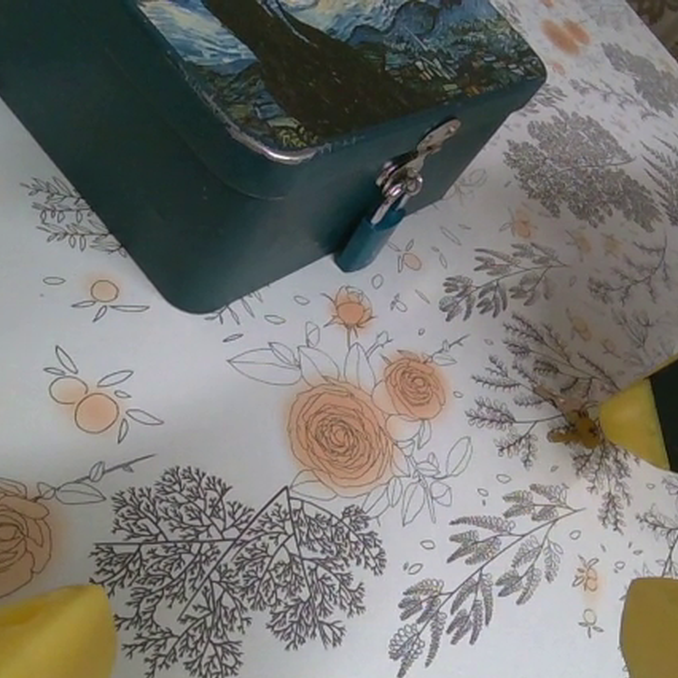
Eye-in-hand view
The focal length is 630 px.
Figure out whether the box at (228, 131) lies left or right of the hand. From what I can see, left.
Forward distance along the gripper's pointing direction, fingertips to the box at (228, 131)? 9.2 cm along the approach axis.
